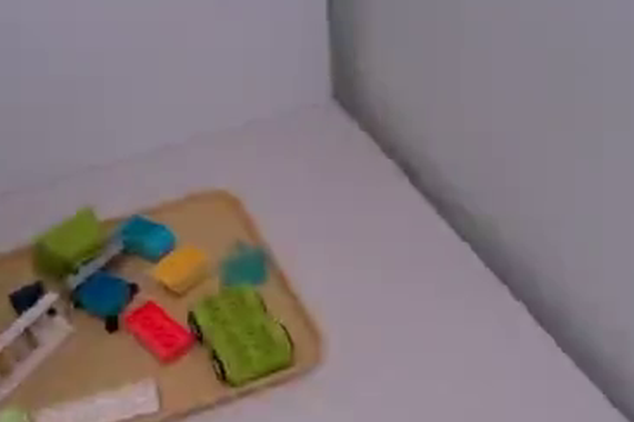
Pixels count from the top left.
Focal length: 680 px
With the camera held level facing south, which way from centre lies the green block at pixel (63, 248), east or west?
east

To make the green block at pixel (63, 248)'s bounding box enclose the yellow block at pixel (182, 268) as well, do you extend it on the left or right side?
right

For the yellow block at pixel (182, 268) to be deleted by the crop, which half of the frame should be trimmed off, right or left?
left

